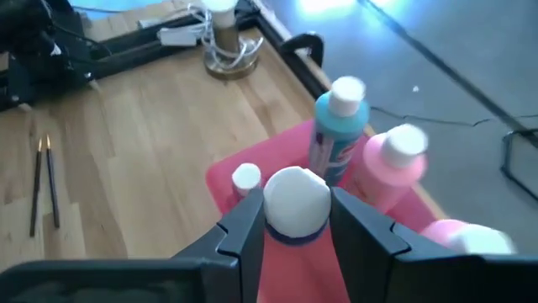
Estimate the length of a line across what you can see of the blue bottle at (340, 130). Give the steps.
Physical span ≈ 4.3 cm
Opposite edges: (314, 127), (361, 134)
Span in the image = √((361 − 314)² + (134 − 127)²) = 48 px
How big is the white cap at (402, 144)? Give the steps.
Physical span ≈ 3.4 cm
Opposite edges: (386, 161), (419, 128)
Span in the image = √((419 − 386)² + (161 − 128)²) = 47 px
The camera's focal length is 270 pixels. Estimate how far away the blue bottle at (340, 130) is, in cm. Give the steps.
Depth = focal length × physical span / span in the image = 270 × 4.3 / 48 = 24.2 cm
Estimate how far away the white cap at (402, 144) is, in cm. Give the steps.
Depth = focal length × physical span / span in the image = 270 × 3.4 / 47 = 19.5 cm
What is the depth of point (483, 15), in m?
1.97
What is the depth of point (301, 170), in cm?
10.5
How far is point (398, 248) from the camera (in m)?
0.06
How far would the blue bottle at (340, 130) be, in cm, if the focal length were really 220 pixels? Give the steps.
Depth = focal length × physical span / span in the image = 220 × 4.3 / 48 = 19.7 cm
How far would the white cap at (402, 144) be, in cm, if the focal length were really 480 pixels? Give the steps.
Depth = focal length × physical span / span in the image = 480 × 3.4 / 47 = 34.7 cm
